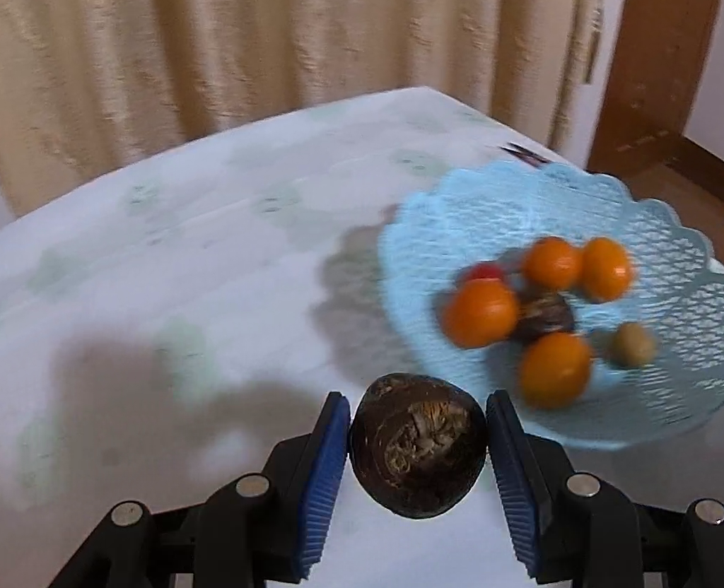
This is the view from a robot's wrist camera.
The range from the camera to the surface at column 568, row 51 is 77.9cm.
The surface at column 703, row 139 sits 167.5cm from the camera.
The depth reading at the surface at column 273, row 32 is 57.5cm.
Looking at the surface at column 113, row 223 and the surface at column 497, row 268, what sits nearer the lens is the surface at column 497, row 268.
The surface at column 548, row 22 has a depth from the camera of 71.0cm.
